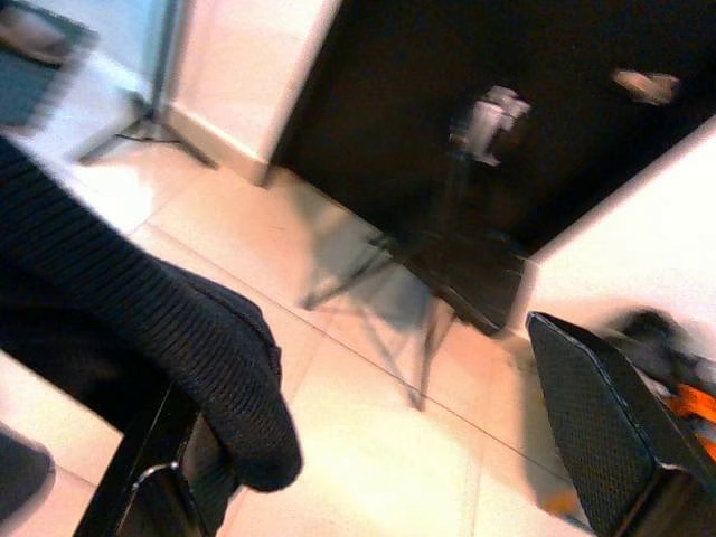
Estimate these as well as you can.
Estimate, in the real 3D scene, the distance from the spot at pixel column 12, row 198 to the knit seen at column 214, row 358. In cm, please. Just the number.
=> 3.7
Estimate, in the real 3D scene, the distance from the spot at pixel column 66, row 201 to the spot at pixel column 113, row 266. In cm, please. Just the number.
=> 1.1
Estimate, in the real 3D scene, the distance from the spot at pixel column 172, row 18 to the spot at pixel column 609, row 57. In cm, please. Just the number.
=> 98.0
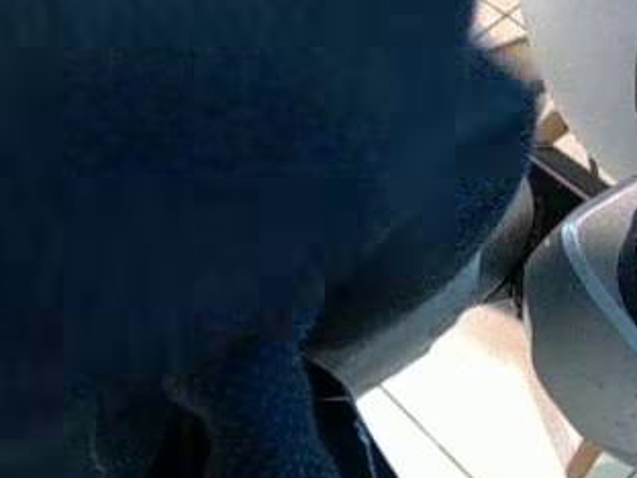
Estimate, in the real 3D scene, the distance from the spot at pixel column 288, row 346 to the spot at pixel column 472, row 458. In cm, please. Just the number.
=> 88.7
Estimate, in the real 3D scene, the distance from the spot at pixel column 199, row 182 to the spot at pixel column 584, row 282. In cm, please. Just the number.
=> 21.3
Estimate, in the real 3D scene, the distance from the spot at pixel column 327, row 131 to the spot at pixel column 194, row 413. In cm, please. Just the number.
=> 2.7
